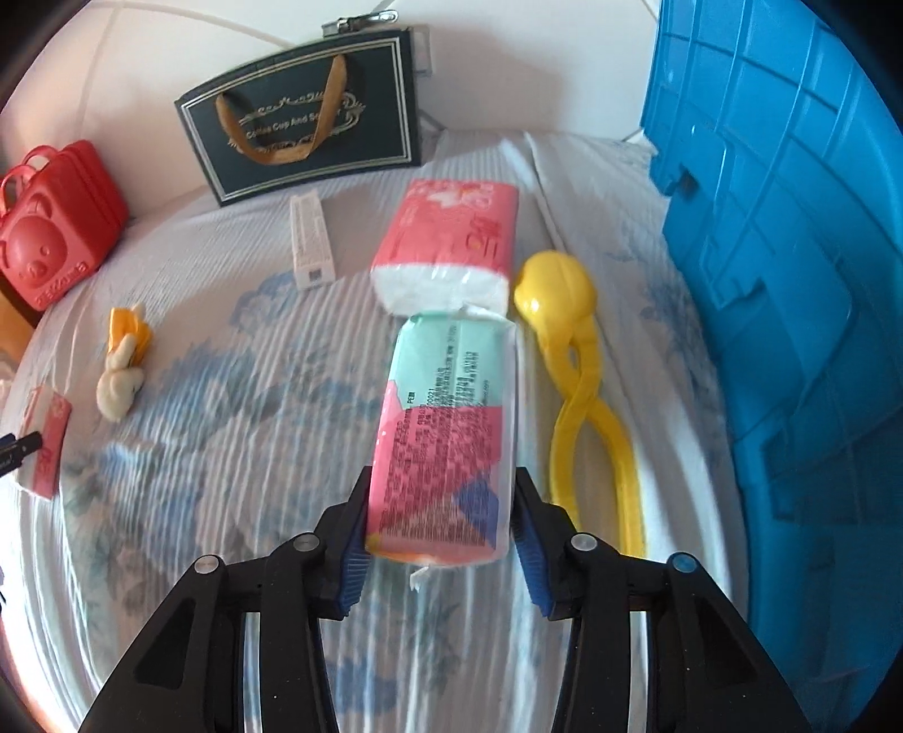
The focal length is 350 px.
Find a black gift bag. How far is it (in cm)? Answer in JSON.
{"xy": [305, 124], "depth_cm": 28.3}
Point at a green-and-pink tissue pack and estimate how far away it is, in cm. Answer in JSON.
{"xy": [451, 406], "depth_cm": 10.3}
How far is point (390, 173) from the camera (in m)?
0.353
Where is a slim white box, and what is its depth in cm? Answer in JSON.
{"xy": [310, 242], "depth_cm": 26.4}
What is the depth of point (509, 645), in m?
0.143
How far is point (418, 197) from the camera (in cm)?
22.8
